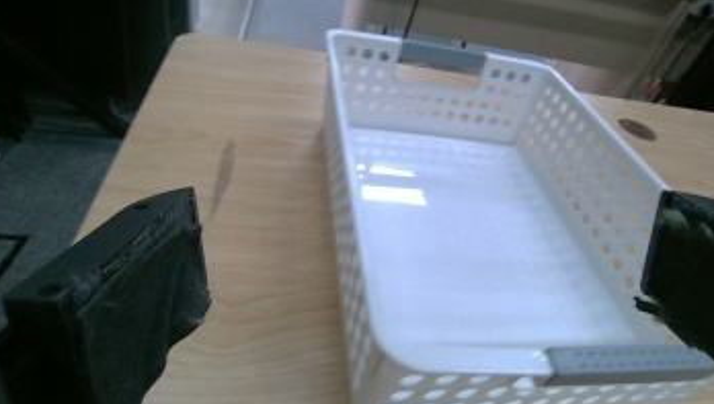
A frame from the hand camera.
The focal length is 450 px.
[request] Please tell me the depth of pixel 257,386 as seen from the camera. (in meters) Leave out the unit.
[reply] 0.215
[request] What's the range from the camera to pixel 431,341? (in meters) Leave out the unit.
[reply] 0.250
[request] What's the camera depth reading for the basket at 587,169? (in meters) Leave out the unit. It may not be in the frame, in which case answer 'none'.
[reply] 0.336
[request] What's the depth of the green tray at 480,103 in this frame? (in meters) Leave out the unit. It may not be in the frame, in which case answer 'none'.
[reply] none
